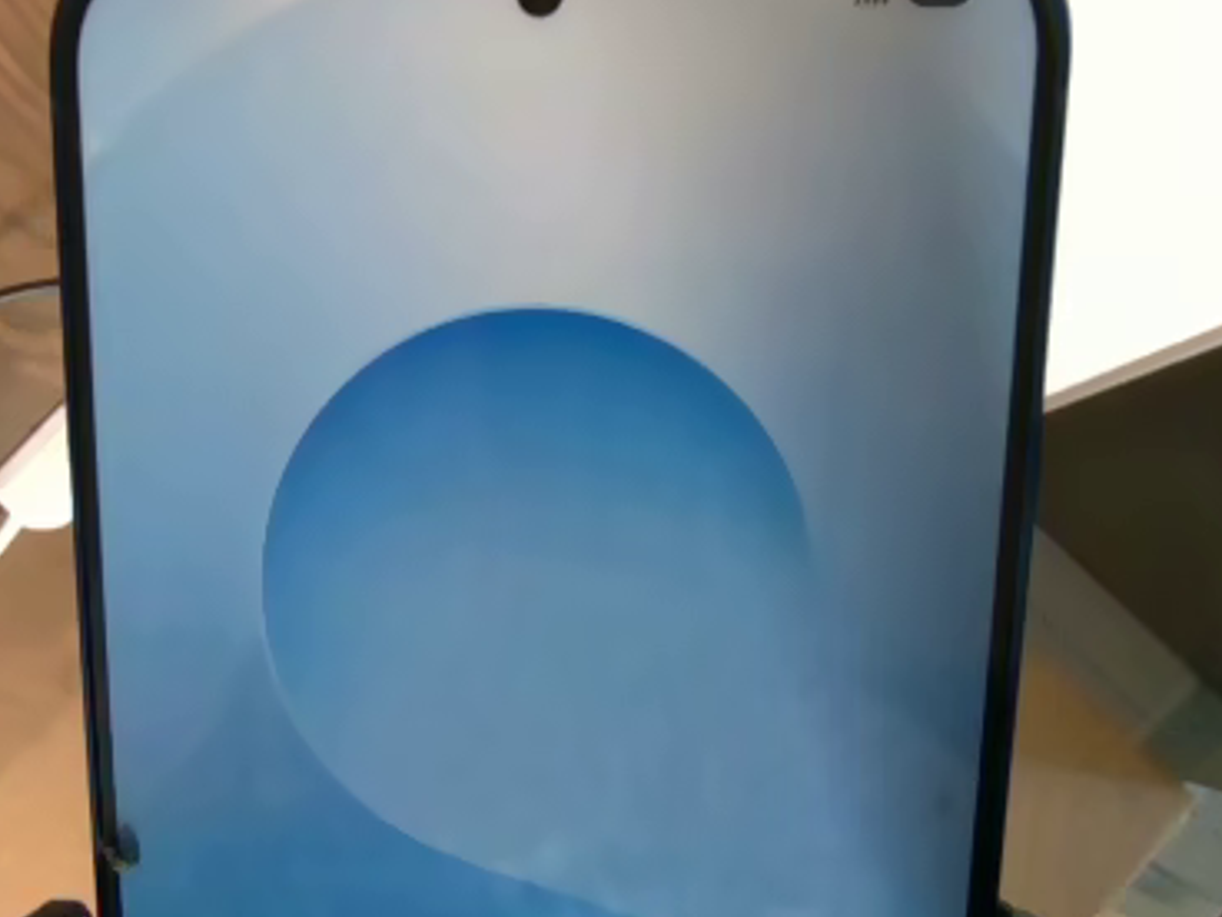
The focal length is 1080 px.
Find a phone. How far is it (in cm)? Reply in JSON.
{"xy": [559, 264], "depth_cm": 8.2}
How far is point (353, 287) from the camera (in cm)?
8.3
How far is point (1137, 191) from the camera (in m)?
0.42
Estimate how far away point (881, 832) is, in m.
0.09
